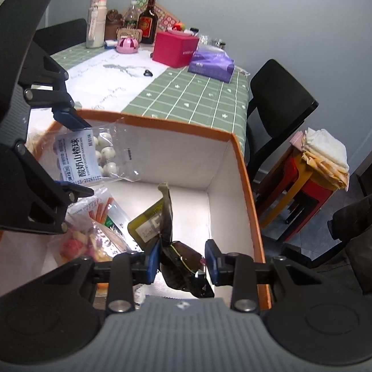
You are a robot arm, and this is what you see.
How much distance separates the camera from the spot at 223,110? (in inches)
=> 20.3 in.
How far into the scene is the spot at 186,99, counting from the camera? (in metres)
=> 0.520 m.
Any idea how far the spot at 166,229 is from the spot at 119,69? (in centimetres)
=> 62.7 cm.
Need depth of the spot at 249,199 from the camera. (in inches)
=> 7.2 in.
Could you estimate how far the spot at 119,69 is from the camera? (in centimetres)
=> 58.3 cm.
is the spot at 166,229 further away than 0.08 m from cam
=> Yes.
